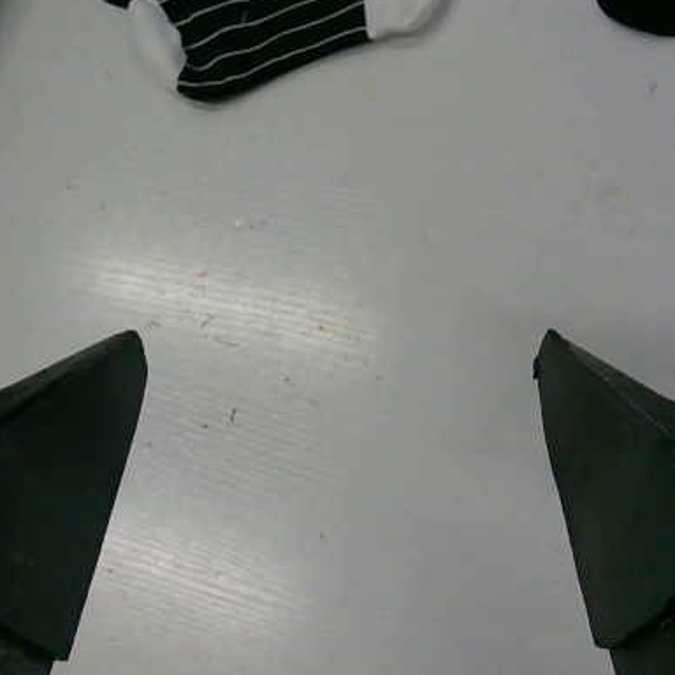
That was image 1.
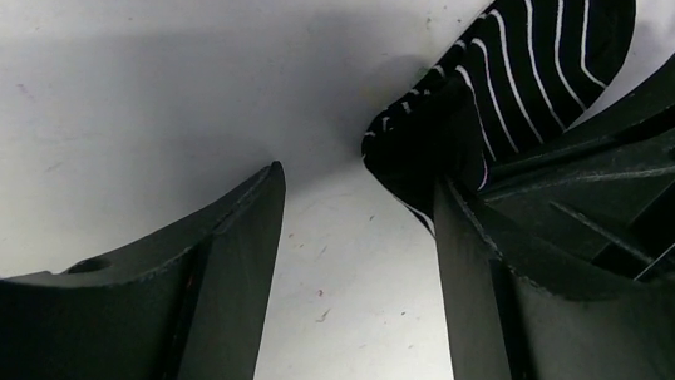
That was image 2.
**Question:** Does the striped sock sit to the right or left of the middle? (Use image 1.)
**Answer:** left

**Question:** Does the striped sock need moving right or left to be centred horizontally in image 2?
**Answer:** left

